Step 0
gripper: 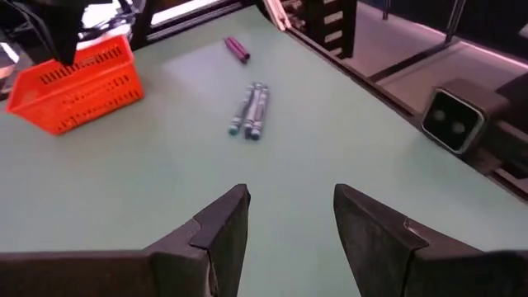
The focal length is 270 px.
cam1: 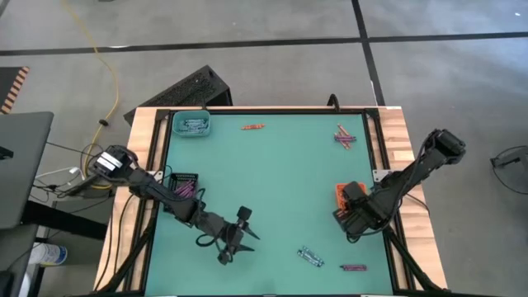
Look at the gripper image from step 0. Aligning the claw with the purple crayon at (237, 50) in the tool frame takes 5.5 cm left and 6.3 cm up.
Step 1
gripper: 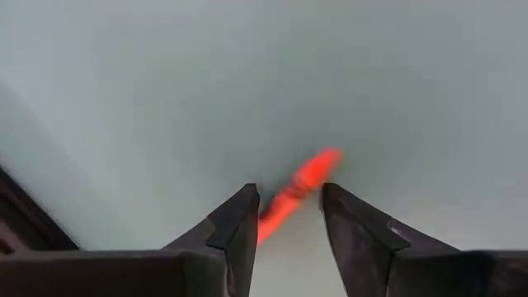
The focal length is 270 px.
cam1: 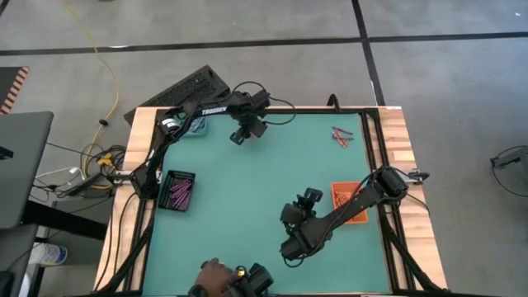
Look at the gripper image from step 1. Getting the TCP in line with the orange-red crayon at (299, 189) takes 0.3 cm right and 0.6 cm up.
